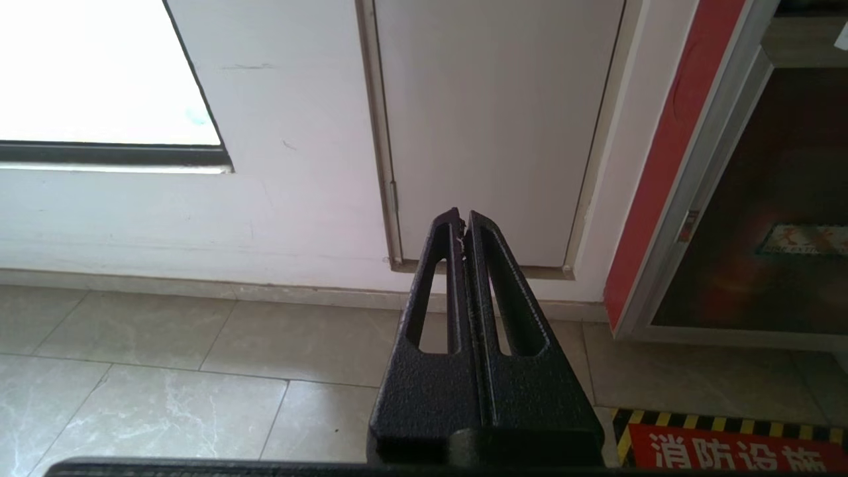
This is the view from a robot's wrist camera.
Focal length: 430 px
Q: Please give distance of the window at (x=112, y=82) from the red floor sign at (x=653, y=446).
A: Around 170.6 cm.
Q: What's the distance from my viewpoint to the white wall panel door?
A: Around 100.9 cm.
